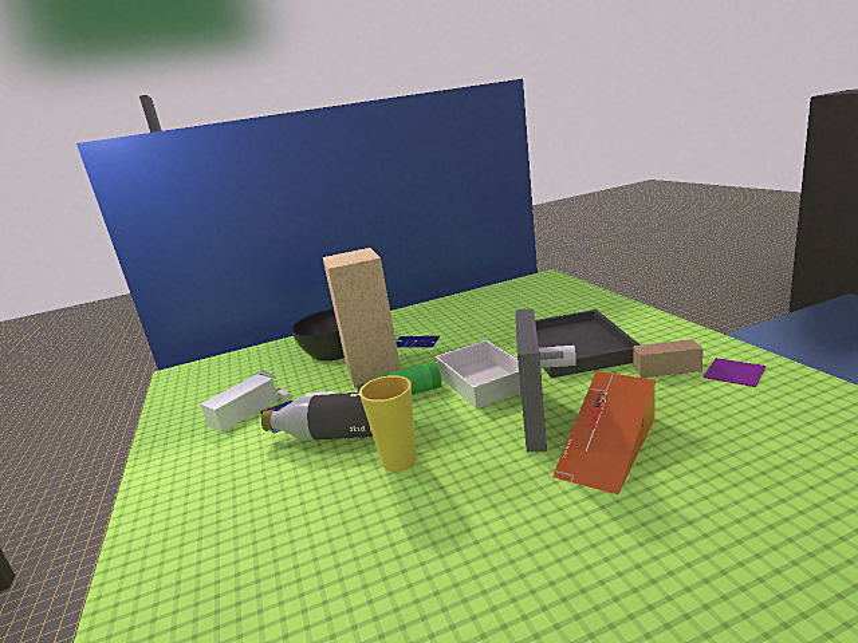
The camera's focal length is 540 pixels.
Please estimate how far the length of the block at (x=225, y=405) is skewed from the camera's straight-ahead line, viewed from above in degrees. around 41°
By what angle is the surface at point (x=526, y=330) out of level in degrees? around 0°
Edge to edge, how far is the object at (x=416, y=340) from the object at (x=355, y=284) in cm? around 4.0 centimetres
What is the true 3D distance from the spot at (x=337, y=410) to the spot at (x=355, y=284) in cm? around 21.9 centimetres
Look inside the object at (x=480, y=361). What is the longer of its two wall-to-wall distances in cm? around 13.1 centimetres
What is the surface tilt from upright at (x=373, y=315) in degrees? around 0°
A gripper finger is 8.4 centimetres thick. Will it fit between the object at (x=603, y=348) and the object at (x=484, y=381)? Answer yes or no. no
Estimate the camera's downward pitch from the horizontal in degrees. around 21°
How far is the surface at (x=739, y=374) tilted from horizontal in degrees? around 0°
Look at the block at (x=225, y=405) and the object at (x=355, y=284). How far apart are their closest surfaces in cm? around 12.8 centimetres
